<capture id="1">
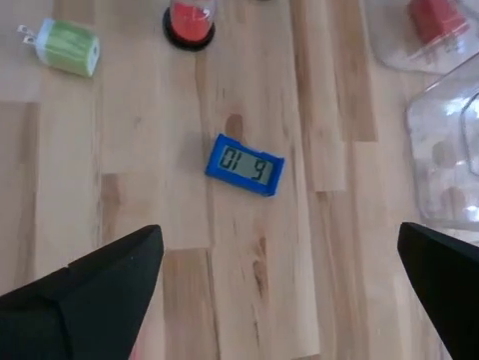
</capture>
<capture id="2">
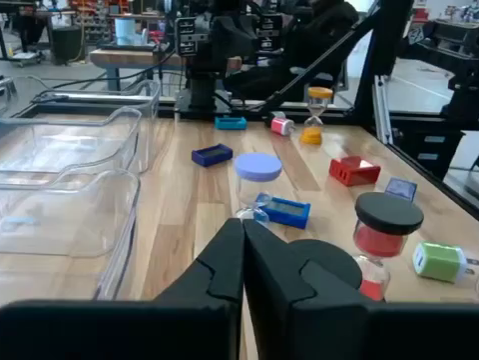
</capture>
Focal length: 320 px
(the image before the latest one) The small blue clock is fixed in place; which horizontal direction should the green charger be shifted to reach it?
Right
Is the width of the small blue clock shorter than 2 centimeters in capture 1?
No
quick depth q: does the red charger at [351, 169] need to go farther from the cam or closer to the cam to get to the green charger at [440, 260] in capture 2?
Closer
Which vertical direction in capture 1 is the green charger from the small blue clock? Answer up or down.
Up
